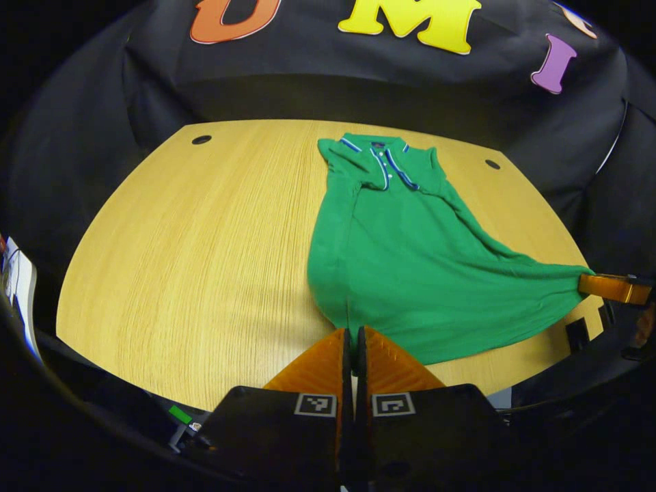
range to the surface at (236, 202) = 337 millimeters
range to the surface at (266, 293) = 244 millimeters
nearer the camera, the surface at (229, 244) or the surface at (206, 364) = the surface at (206, 364)
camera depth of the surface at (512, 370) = 183 millimeters
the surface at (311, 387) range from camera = 80 millimeters
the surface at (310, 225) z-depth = 313 millimeters
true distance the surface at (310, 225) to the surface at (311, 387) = 256 millimeters
